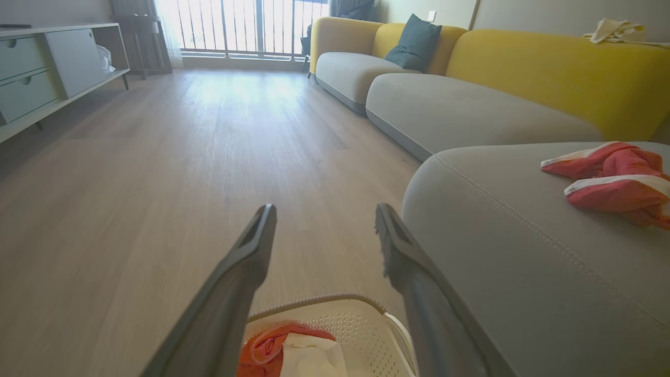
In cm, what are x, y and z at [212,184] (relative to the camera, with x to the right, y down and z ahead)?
(-48.4, 1.1, 103.6)

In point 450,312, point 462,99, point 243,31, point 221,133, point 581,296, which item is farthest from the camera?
point 243,31

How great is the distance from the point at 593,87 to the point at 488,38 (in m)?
0.665

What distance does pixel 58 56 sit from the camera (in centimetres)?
118.6

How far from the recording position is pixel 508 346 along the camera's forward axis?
425 millimetres

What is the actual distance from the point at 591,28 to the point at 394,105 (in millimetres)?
1033

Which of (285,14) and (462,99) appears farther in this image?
(285,14)

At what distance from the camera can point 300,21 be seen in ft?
10.785

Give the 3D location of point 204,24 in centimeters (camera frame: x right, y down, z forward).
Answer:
(-149.0, -182.2, 294.1)

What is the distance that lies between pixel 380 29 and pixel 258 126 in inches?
68.43

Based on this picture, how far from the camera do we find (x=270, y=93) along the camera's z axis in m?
2.311

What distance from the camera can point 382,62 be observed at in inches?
79.58

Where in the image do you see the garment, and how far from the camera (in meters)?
(293,351), 0.446 meters

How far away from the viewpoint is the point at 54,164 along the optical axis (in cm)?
105.5

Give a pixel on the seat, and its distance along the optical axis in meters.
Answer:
(524,262), 0.403 meters

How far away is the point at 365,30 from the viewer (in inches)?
100.19

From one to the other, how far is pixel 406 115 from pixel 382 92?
0.301 metres

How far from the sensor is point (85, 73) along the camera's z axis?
142.0 cm

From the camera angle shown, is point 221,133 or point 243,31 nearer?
point 221,133

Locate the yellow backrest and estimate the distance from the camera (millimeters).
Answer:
(549, 74), 1177 millimeters
